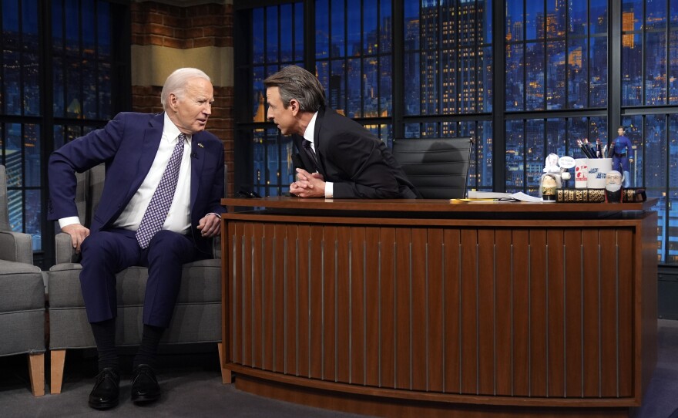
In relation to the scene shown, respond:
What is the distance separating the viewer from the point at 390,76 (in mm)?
5672

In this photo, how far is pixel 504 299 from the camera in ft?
8.06

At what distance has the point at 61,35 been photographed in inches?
219

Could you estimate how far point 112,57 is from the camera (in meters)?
5.98

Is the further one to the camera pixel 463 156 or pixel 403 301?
pixel 463 156

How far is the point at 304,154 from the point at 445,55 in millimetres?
2661

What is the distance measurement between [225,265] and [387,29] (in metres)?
3.24

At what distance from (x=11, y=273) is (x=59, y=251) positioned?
242 millimetres

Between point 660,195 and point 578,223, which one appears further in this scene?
point 660,195

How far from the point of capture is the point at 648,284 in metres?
2.65

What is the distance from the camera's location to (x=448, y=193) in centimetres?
372

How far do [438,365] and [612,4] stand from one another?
3.26m

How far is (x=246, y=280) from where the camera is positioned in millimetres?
2875

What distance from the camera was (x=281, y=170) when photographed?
6160 mm

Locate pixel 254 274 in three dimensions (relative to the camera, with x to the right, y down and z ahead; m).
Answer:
(-0.32, 0.25, 2.84)

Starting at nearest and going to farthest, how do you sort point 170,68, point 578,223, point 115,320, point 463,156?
point 578,223 < point 115,320 < point 463,156 < point 170,68

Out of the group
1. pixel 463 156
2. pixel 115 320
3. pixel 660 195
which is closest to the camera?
pixel 115 320

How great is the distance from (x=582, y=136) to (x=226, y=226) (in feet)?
10.3

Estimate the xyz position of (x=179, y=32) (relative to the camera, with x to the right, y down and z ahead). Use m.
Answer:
(-1.35, -1.50, 6.29)

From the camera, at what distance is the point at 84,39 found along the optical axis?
5.73 meters

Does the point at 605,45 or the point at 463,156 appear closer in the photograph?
the point at 463,156

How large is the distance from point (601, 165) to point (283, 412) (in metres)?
1.43

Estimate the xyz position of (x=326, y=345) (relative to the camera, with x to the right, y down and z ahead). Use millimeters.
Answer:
(-46, 500, 2699)
